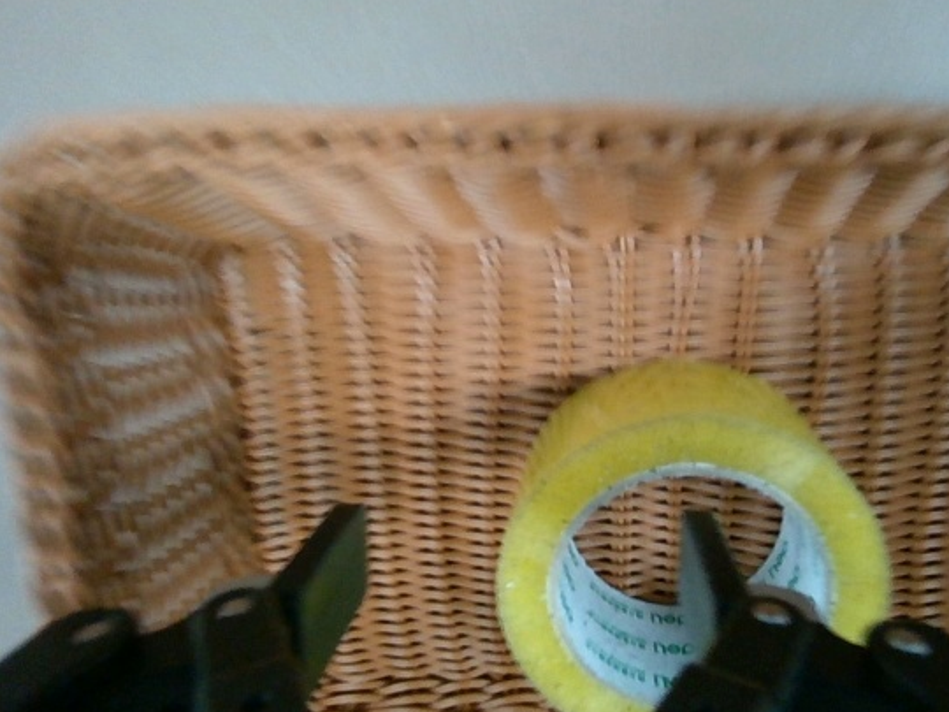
On which side, left or right, of the fingers is the tape near (693,443)? Tell me briefly.
right
How far left or right, up or down, and forward or back must the fingertips move to reach the basket near (350,327)? Tell me briefly.
6.5 centimeters to the left, 4.6 centimeters up and 7.7 centimeters forward, relative to the hand.
If the gripper moves 1 centimeter in the direction it points, is it still short of the tape near (693,443), or not? Answer yes or no.
Yes
Is it an upward or downward move in the gripper's image to point at the tape near (693,443)? Tell me briefly.
Shift up, then it points at the tape near (693,443).
